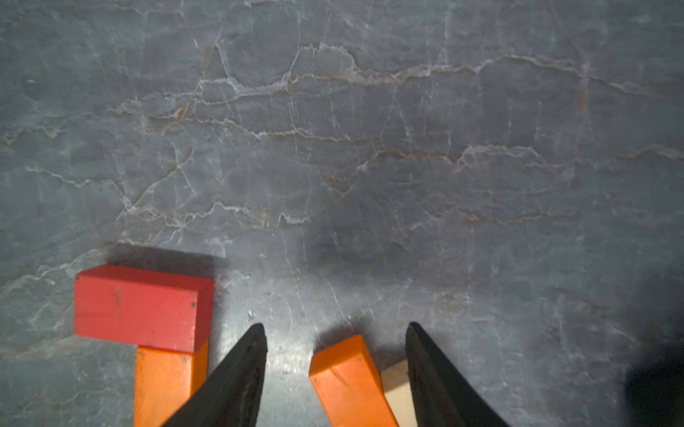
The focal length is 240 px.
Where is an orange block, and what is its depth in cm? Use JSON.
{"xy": [343, 371], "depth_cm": 11.5}
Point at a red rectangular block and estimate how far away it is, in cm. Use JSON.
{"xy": [150, 309], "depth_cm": 11.5}
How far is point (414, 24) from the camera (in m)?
0.12
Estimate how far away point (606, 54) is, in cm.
11.6
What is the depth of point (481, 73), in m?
0.12
